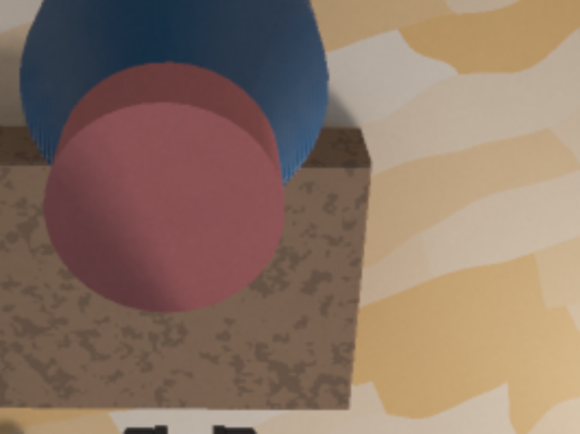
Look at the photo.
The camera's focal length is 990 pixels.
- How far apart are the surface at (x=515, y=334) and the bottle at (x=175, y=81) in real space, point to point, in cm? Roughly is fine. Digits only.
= 20
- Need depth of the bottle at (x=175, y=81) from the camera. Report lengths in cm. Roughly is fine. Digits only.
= 12
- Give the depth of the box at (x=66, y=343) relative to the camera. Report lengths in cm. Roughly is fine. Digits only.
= 26
